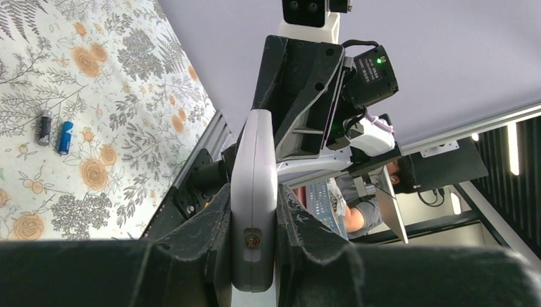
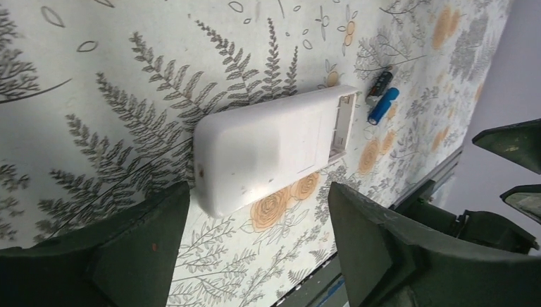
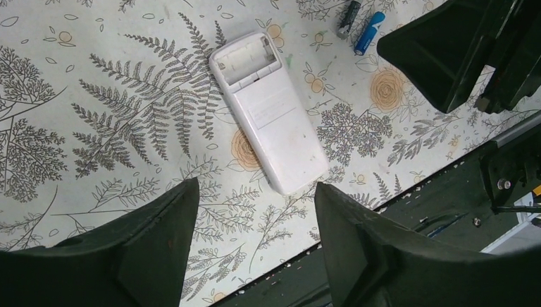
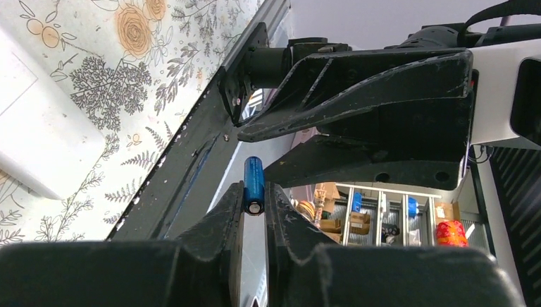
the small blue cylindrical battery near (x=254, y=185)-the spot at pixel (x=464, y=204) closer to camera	The small blue cylindrical battery near (x=254, y=185).
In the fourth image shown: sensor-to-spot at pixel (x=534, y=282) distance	3.030m.
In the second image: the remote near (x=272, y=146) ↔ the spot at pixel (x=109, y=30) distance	0.091m.
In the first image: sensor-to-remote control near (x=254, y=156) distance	0.115m.
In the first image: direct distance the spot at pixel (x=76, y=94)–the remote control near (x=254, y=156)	0.383m.
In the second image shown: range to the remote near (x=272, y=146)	0.163m.
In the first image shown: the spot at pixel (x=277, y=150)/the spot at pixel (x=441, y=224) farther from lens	The spot at pixel (x=441, y=224).
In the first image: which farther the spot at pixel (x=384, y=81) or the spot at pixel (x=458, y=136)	The spot at pixel (x=458, y=136).
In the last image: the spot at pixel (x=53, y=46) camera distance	0.187m.
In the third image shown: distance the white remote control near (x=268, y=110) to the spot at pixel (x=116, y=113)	0.115m.
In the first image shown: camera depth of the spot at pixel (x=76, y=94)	0.392m.
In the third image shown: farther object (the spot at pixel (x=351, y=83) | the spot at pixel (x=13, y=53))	The spot at pixel (x=351, y=83).
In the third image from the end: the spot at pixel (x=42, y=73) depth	0.094m.
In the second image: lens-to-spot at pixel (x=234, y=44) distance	0.144m.
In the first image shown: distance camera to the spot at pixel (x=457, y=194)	4.446m.
